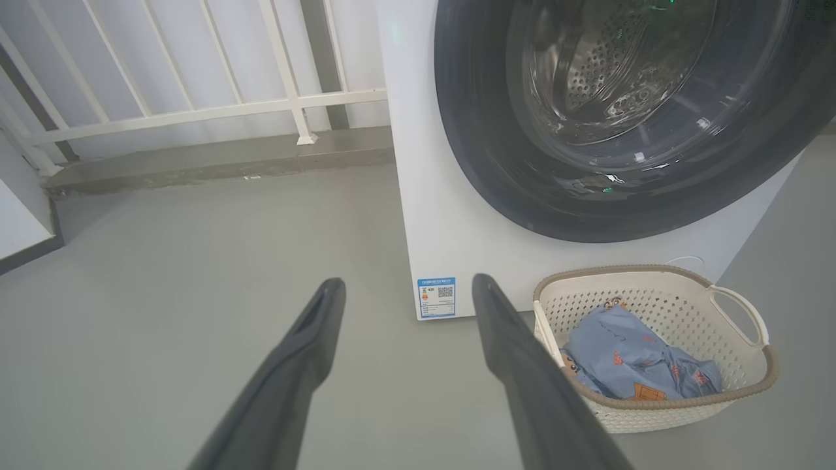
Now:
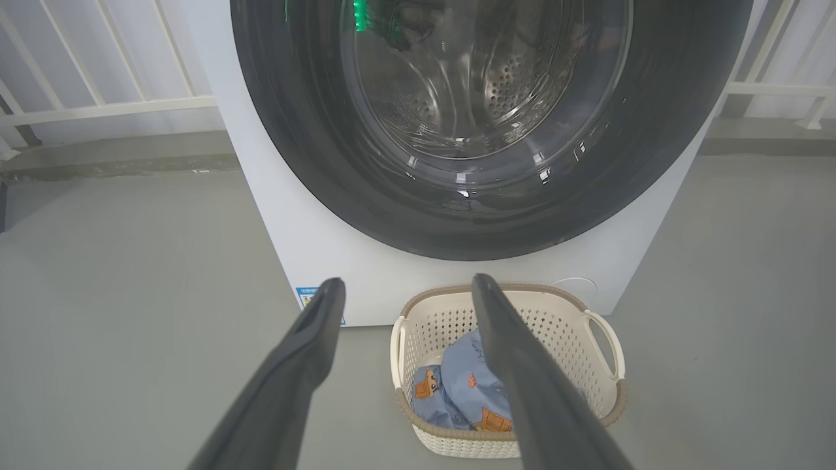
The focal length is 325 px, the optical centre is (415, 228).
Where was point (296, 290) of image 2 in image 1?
[417, 282]
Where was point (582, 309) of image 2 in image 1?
[707, 285]
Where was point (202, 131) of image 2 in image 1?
[242, 139]
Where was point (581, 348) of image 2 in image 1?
[707, 322]
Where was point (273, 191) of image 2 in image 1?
[419, 184]
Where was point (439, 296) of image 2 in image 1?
[560, 281]
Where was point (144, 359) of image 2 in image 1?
[257, 362]
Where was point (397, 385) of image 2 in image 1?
[561, 364]
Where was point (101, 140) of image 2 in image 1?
[143, 152]
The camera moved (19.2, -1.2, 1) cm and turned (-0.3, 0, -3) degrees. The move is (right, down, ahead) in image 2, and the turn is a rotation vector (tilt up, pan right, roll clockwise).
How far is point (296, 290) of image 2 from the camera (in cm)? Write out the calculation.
Match in image 1: (417, 282)
Lens distortion: small
With the camera's turn undone = (417, 282) rotated by (0.3, 0, 3) degrees = (414, 280)
Shift in x = 414 − 296 = 118 px
Pixels from centre = 414 − 415 = -1 px
Depth = (focal length × move right − pixels from centre × move ahead) ÷ shift = (325 × 19.2 − (-1) × 1) ÷ 118 = (6240 − (-1)) ÷ 118 = 6241 ÷ 118 = 52.9 cm
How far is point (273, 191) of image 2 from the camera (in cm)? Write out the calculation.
Match in image 1: (419, 184)
Lens distortion: small
With the camera's turn undone = (419, 184) rotated by (0.3, 0, 3) degrees = (421, 183)
Shift in x = 421 − 273 = 148 px
Pixels from centre = 421 − 415 = 6 px
Depth = (focal length × move right − pixels from centre × move ahead) ÷ shift = (325 × 19.2 − 6 × 1) ÷ 148 = (6240 − 6) ÷ 148 = 6234 ÷ 148 = 42.1 cm
